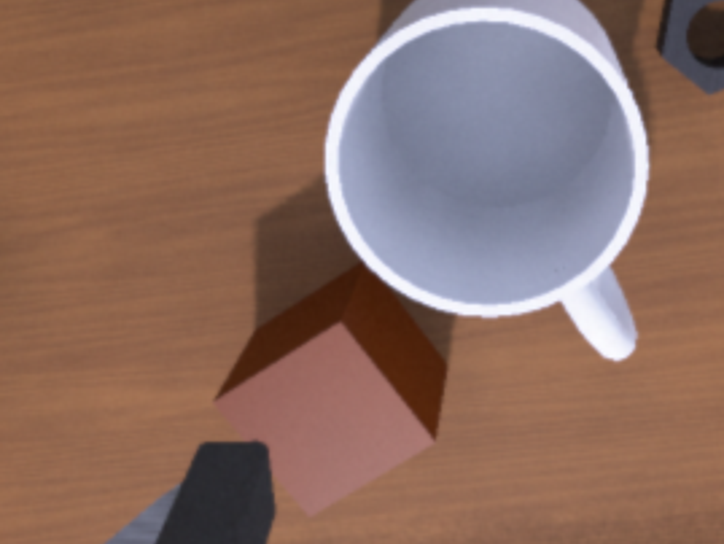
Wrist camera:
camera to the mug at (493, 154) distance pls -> 31.8 centimeters
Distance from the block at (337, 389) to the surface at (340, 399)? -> 0.4 centimeters
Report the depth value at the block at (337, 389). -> 30.9 centimeters
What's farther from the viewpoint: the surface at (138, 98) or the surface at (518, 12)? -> the surface at (138, 98)
